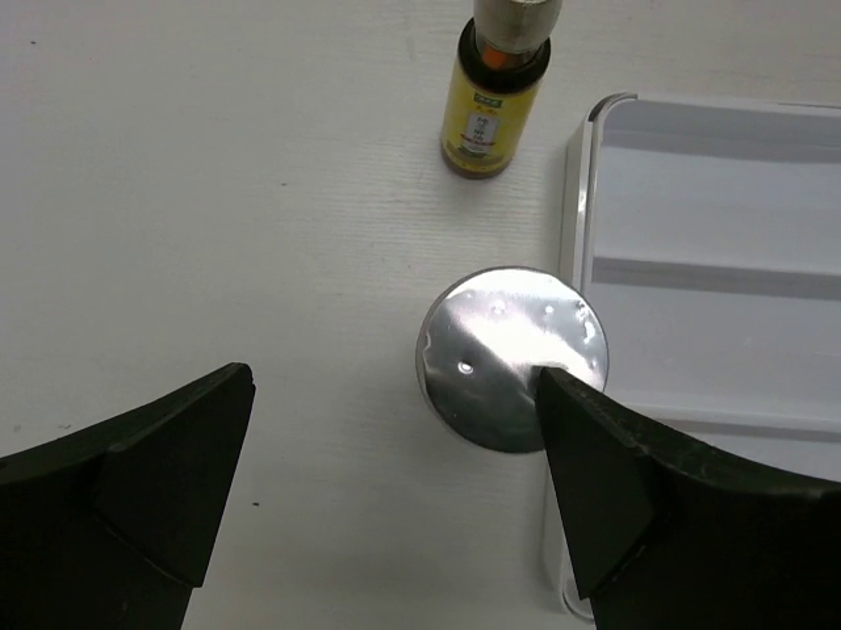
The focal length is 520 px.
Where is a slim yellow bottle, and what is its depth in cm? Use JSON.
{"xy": [503, 45], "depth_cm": 17.8}
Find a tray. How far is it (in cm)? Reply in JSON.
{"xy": [702, 222], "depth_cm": 29.5}
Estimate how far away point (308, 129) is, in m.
0.310
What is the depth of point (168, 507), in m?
0.102
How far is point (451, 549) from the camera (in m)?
0.299
